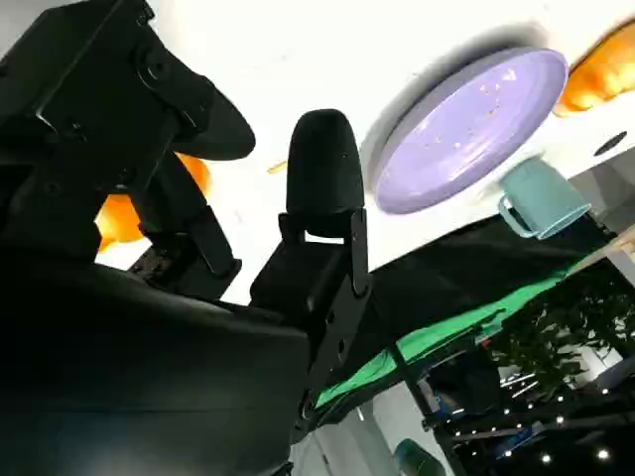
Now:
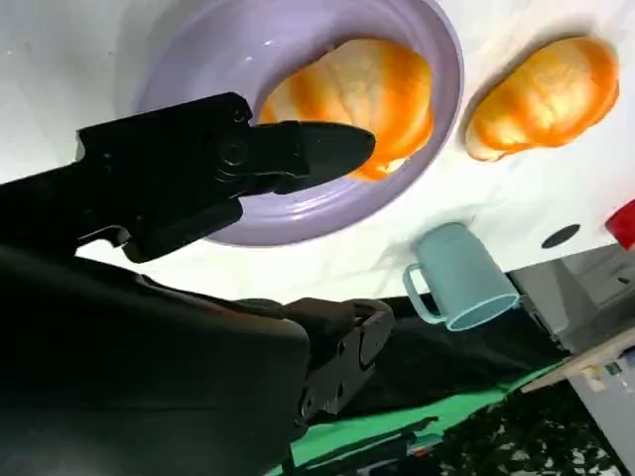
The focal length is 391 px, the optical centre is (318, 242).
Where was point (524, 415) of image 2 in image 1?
[564, 296]
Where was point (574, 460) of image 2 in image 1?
[616, 327]
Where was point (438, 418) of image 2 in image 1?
[505, 310]
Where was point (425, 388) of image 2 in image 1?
[495, 287]
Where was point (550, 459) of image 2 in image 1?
[592, 331]
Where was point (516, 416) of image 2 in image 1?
[558, 298]
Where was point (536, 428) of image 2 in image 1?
[577, 306]
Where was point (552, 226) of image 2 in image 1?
[603, 140]
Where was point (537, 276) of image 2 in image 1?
hidden
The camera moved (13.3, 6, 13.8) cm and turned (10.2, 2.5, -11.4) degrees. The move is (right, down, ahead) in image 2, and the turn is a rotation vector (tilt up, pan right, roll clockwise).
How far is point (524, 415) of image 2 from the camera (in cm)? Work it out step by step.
Same point in image 1: (564, 296)
Lens distortion: small
With the camera's turn undone = (564, 296) rotated by (-10.2, -2.5, 11.4) degrees = (530, 415)
Parallax in x = 530 - 524 = 6 px, too small to triangulate
Estimated depth ≈ 339.3 cm
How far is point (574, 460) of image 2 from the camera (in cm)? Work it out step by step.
Same point in image 1: (616, 327)
Lens distortion: small
With the camera's turn undone = (616, 327) rotated by (-10.2, -2.5, 11.4) degrees = (579, 459)
Parallax in x = 579 - 574 = 5 px, too small to triangulate
Estimated depth ≈ 318.1 cm
